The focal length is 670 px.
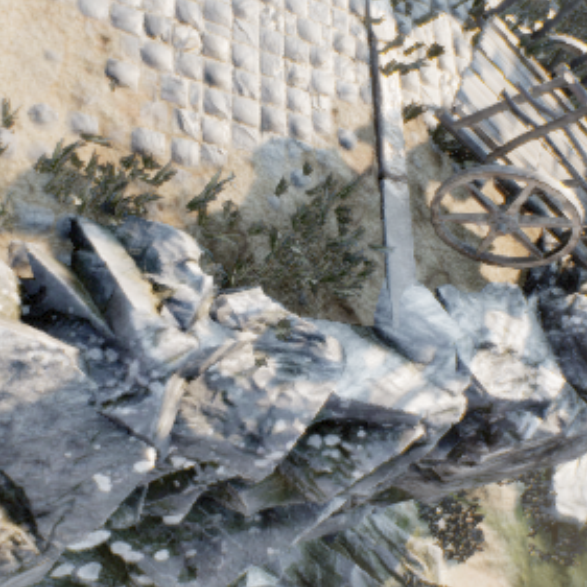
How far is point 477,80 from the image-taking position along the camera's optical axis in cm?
539

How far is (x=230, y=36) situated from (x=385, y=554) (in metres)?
10.4

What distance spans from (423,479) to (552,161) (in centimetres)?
348

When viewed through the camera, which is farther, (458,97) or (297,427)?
(458,97)

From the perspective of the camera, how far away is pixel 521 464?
670 cm

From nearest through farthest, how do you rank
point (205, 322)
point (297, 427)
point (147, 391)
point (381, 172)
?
point (147, 391) < point (205, 322) < point (297, 427) < point (381, 172)

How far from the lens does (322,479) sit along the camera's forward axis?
5.04 metres

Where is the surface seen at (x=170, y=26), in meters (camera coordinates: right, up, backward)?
(-0.96, 2.07, -5.11)

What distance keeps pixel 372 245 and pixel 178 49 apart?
2172mm

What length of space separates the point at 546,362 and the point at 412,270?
4.68ft

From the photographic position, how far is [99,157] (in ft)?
14.7

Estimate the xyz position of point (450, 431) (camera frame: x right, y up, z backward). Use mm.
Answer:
(1350, -1195, -5895)

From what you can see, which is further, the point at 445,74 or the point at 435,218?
the point at 445,74

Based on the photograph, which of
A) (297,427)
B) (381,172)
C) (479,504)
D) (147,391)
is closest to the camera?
(147,391)

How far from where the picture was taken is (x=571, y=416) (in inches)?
233

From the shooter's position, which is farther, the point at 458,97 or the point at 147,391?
the point at 458,97

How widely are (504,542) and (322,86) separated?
43.6ft

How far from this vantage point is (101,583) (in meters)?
6.16

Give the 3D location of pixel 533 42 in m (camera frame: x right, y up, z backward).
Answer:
(2.05, 2.16, -5.80)

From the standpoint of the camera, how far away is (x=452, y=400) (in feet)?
17.4

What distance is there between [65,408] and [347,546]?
9.84 meters

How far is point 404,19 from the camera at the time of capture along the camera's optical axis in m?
6.61

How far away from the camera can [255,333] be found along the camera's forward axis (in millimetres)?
4552
